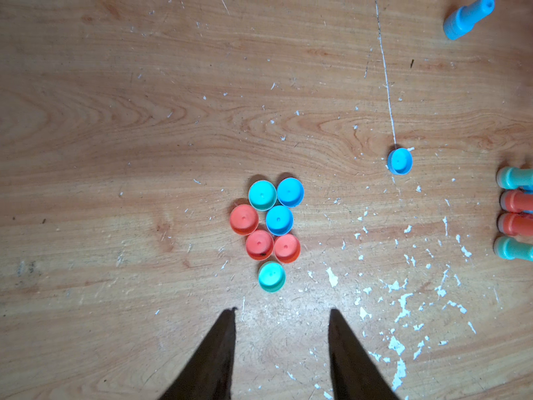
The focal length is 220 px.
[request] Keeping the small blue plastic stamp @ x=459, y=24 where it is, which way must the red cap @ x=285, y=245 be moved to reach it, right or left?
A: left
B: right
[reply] B: right
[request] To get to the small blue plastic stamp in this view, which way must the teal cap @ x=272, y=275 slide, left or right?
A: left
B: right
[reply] B: right
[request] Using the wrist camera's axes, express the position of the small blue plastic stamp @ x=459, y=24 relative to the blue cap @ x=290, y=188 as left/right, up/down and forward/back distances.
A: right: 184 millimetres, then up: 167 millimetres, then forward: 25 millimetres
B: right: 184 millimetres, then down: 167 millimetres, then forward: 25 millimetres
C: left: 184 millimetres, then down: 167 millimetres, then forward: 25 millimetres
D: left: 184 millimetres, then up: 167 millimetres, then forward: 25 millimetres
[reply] A: right: 184 millimetres, then up: 167 millimetres, then forward: 25 millimetres
